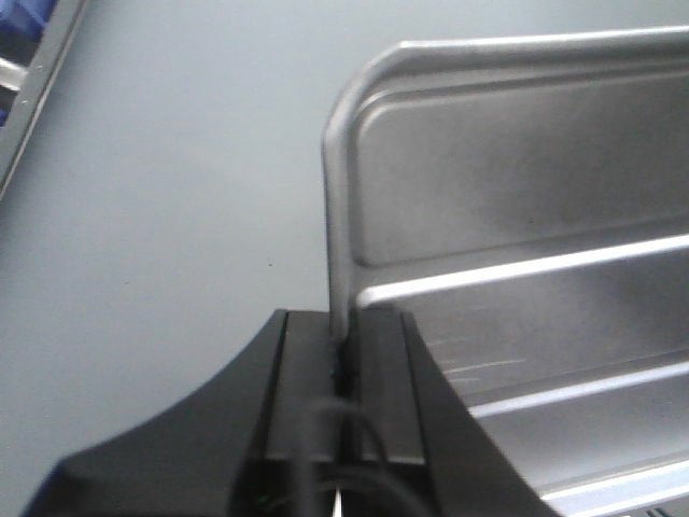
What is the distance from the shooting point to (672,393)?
0.576 ft

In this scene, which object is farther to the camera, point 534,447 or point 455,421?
point 534,447

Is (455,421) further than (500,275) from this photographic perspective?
No

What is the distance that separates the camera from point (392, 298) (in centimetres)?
13.1

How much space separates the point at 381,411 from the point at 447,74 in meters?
0.075

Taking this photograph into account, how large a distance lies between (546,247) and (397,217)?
1.77 inches

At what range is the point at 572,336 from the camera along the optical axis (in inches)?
5.97

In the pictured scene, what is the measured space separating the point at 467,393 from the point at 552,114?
0.279 feet

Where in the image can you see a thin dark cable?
[366, 421]

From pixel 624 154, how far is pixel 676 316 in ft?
0.191

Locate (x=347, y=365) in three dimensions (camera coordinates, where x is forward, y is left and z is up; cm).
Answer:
(10.7, -0.3, -2.6)

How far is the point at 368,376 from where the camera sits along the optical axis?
0.299 feet

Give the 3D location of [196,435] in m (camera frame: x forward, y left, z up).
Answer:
(0.070, 0.018, -0.026)

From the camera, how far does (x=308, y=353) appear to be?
0.340ft

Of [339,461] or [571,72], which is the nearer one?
[339,461]

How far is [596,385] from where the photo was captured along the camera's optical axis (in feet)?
0.528

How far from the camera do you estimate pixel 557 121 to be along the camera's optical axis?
0.438 ft

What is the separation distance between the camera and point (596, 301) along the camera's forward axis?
15.0 cm
